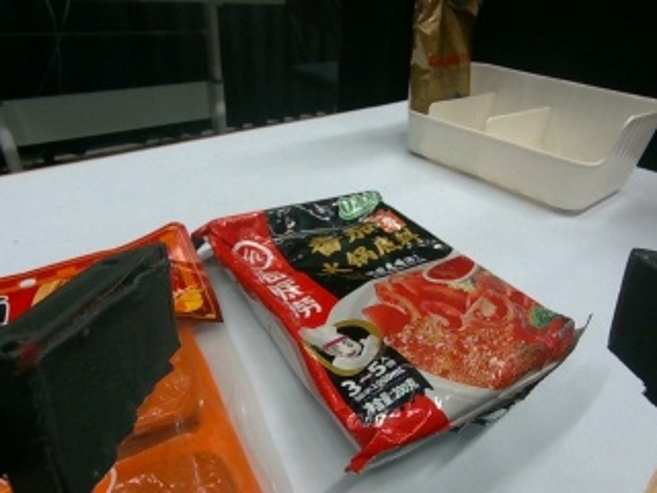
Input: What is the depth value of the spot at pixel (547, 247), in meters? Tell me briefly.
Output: From where the picture was taken, the spot at pixel (547, 247) is about 0.349 meters away.
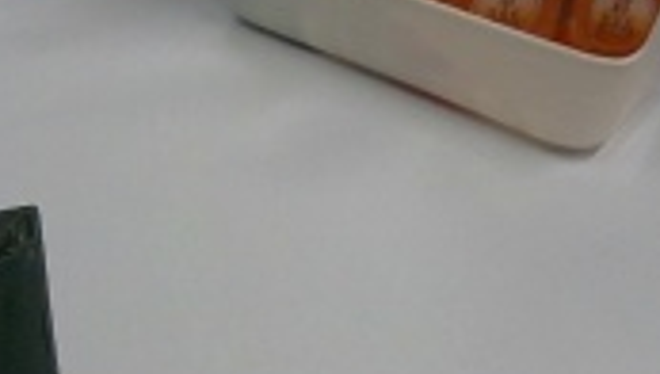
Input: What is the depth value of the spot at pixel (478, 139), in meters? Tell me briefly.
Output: From where the picture was taken, the spot at pixel (478, 139) is about 0.382 meters away.
